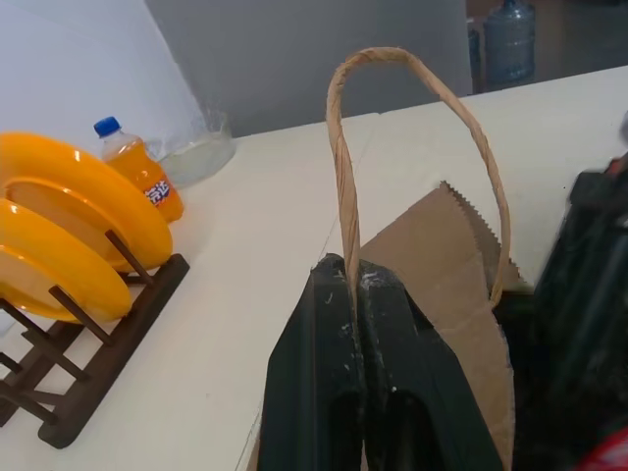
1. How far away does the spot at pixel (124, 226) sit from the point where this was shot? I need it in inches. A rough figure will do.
Approximately 14 inches.
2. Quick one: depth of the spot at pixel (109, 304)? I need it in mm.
About 341 millimeters.
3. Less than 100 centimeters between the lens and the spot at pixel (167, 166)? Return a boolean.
True
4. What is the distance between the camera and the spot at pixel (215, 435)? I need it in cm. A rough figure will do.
That's 28 centimeters.
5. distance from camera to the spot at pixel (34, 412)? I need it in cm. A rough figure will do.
I'd say 30 centimeters.
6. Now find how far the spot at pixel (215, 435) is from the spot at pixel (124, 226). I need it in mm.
approx 204 millimeters
